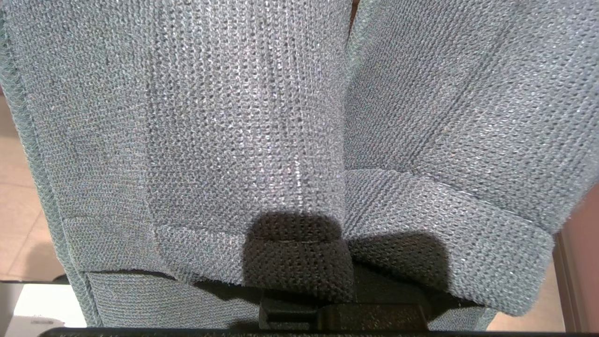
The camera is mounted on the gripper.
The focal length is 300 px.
What's the 3D distance the surface at x=558, y=292 to the surface at x=584, y=242?
11.8 cm

What's the spatial distance between the surface at x=60, y=289 and the surface at x=579, y=246?
92.9 cm

Of the surface at x=558, y=292 and the surface at x=60, y=289, which one is farther from the camera?
The surface at x=558, y=292

The surface at x=584, y=242 is how far from the camera?
61.5 cm

